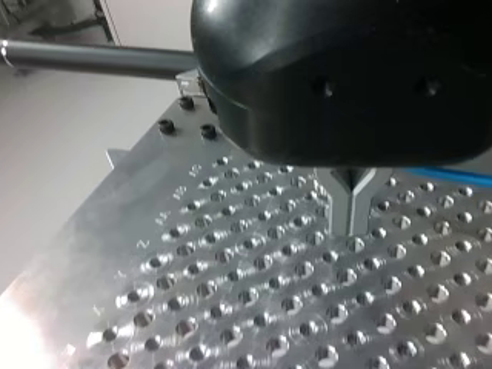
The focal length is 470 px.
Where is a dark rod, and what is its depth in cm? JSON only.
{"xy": [149, 63], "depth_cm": 45.3}
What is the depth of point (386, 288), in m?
0.205
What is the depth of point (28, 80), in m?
1.831
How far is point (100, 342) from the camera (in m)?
0.190
